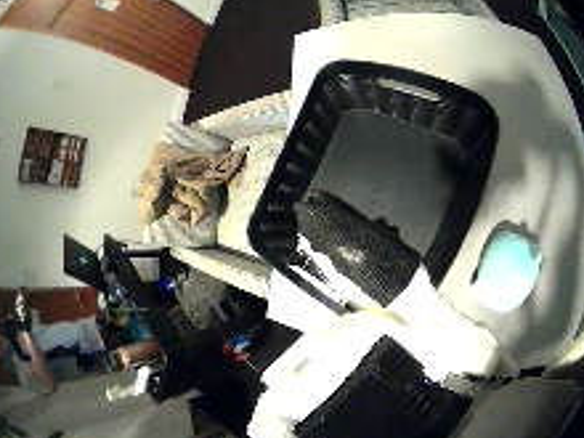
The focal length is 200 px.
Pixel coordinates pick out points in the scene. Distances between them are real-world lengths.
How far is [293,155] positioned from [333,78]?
0.17 metres

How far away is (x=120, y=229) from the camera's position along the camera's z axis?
5.732 ft

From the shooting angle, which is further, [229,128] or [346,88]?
[229,128]

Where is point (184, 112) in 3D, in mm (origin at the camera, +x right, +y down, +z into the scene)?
(-1365, -1409, 2171)

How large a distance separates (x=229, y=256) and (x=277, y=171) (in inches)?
28.45

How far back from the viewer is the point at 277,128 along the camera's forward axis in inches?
35.57

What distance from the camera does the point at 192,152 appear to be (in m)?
0.89

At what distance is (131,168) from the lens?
176.6 centimetres

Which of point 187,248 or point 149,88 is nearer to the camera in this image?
point 187,248

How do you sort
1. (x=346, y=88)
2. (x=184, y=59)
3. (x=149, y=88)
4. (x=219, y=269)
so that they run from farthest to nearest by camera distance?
(x=184, y=59) > (x=149, y=88) > (x=219, y=269) > (x=346, y=88)

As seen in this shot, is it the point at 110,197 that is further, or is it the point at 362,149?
the point at 110,197

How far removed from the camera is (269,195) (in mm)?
338

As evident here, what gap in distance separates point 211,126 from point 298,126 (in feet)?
2.68

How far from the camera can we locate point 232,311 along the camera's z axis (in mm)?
983

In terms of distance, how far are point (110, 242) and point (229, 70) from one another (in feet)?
6.77

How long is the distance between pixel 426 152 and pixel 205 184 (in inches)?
32.78

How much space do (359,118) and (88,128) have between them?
2.44 m

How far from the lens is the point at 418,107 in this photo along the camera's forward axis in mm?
290

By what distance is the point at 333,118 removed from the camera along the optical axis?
15.21 inches

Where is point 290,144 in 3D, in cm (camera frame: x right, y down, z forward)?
(0.0, -12.3, 32.0)

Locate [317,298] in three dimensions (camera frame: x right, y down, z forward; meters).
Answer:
(0.038, 0.112, 0.273)

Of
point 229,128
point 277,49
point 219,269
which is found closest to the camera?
point 219,269

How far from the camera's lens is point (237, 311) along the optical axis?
97.7cm
